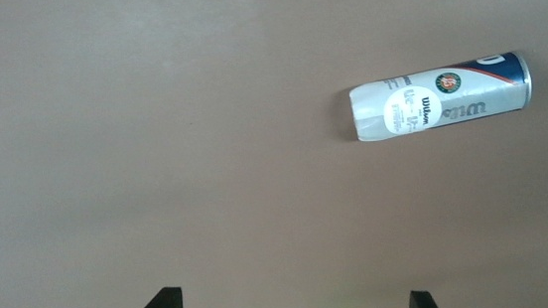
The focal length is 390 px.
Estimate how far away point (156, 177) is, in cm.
58.0
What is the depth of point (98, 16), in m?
0.50
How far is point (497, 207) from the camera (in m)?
0.59
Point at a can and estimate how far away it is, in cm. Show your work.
Location: (490, 85)
Edge pixels: (354, 116), (529, 77)
Span in pixels = √((529 - 354)² + (116 - 77)²) = 179 px
True span ≈ 21.2 cm
Distance = focal length × true span / span in pixels = 390 × 21.2 / 179 = 46.2 cm
